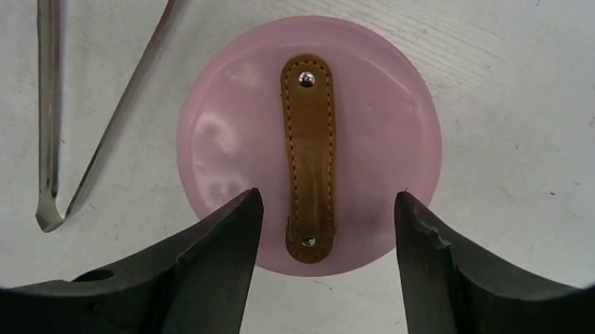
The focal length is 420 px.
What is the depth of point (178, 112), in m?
0.33
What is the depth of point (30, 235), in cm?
35.0
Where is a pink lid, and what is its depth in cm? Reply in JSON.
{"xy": [231, 135], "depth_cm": 17.5}
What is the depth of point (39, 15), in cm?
31.1
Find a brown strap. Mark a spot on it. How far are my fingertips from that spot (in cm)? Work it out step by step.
Where the fingertips would meet: at (327, 200), depth ≈ 14.9 cm
Brown strap: at (307, 79), depth ≈ 16.3 cm
Forward = object depth - fingertip depth = 16.3 - 14.9 = 1.4 cm
Right of the fingertips ≈ -0.8 cm
Down from the fingertips ≈ -4.5 cm
Total distance = √(forward² + right² + down²) = √(1.4² + (-0.8)² + (-4.5)²) = 4.8 cm
